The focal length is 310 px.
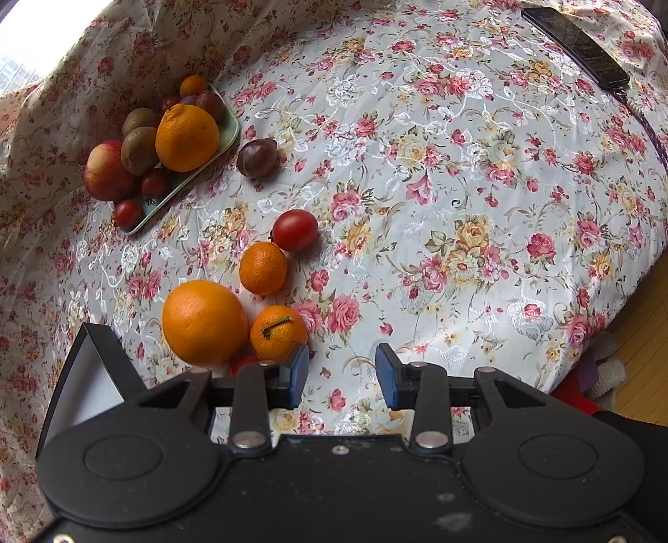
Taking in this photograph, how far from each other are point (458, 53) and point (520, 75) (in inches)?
2.87

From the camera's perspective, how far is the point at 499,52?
10.01 inches

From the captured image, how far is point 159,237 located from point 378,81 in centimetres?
27.9

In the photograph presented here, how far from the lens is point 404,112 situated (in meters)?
0.260

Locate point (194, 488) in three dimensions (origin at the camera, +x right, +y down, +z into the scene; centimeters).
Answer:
(-2.5, 3.6, 3.9)

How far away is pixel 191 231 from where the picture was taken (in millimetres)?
280

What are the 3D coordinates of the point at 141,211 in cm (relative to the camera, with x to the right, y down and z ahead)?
(-23.3, -7.2, 30.1)

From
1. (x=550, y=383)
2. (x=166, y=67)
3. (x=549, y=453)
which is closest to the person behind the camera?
(x=549, y=453)

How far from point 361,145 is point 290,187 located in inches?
2.89

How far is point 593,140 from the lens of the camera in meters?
0.215

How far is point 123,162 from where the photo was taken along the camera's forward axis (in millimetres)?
252

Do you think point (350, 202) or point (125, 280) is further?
point (125, 280)

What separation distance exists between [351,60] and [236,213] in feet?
0.690

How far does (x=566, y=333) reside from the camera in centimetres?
18.3

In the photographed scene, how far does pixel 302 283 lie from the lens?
24.5cm

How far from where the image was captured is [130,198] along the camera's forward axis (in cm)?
30.6

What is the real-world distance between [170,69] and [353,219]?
12.04 inches

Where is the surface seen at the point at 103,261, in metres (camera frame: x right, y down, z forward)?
(-0.299, -0.017, 0.306)

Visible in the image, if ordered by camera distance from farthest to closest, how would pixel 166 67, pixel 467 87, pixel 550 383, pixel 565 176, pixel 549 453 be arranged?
pixel 166 67 > pixel 467 87 > pixel 565 176 > pixel 550 383 > pixel 549 453

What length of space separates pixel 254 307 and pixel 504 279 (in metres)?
0.199

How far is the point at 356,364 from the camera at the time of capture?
225 millimetres

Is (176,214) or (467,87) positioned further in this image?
(176,214)

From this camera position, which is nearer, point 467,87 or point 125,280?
point 467,87
